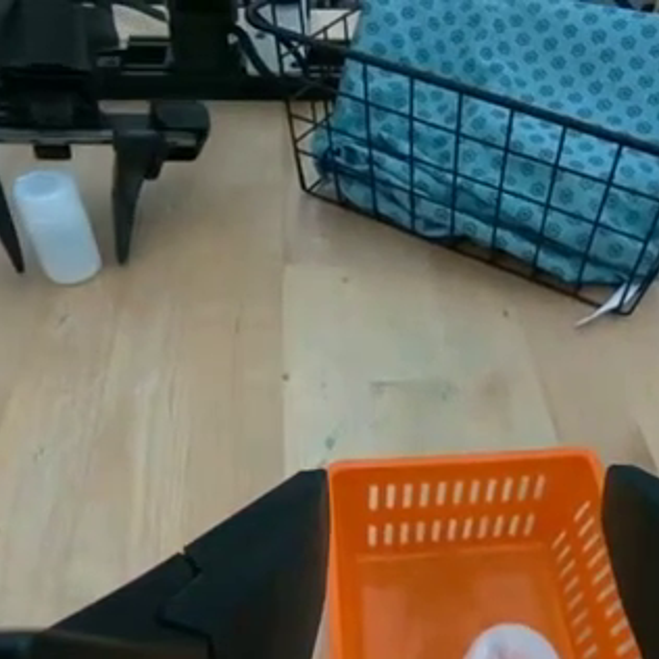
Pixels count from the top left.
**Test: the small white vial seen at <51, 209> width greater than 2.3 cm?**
Yes

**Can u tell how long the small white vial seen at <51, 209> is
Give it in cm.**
6.4

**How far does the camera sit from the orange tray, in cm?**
30.0

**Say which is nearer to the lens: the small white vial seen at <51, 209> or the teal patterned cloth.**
small white vial

